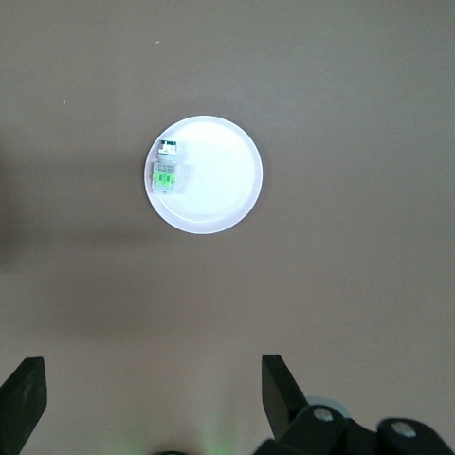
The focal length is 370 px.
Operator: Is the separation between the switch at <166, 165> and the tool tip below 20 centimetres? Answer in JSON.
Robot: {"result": false}
